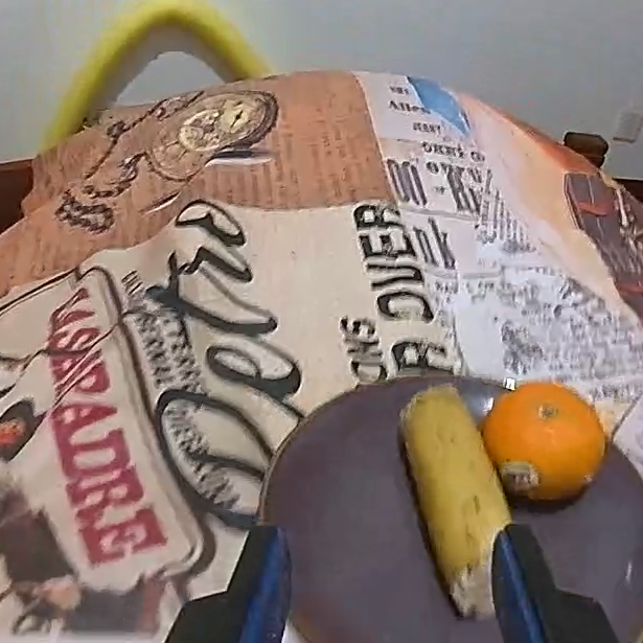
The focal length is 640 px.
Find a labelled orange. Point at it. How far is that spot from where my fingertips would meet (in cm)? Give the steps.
Where the fingertips would meet: pixel (395, 548), depth ≈ 13.1 cm
Labelled orange: pixel (542, 435), depth ≈ 30.0 cm
Forward = object depth - fingertip depth = 30.0 - 13.1 = 16.9 cm
Right of the fingertips ≈ 6.9 cm
Down from the fingertips ≈ -0.9 cm
Straight-line distance = sqrt(forward^2 + right^2 + down^2) = sqrt(16.9^2 + 6.9^2 + (-0.9)^2) = 18.3 cm
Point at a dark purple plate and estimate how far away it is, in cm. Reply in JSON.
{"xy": [373, 610], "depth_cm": 26.6}
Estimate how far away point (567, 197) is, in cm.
60.8
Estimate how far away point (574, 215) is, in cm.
59.0
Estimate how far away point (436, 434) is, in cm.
30.5
